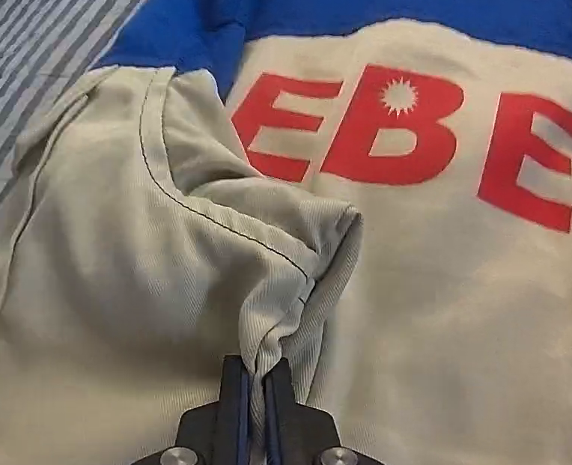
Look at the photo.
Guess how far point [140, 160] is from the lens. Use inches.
around 5.7 inches
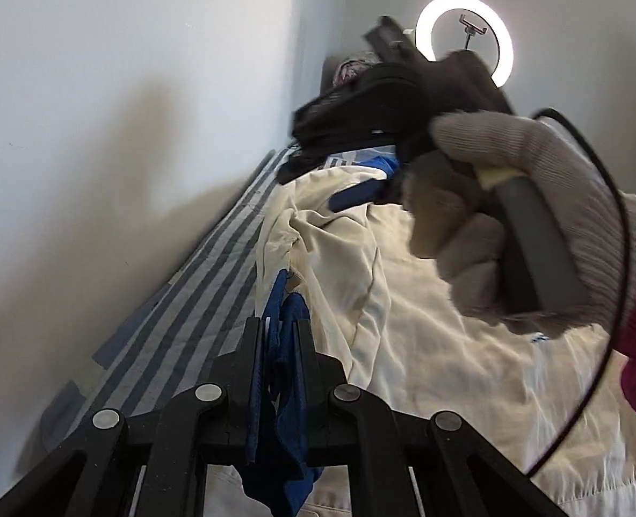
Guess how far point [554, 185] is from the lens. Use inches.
around 4.8 inches
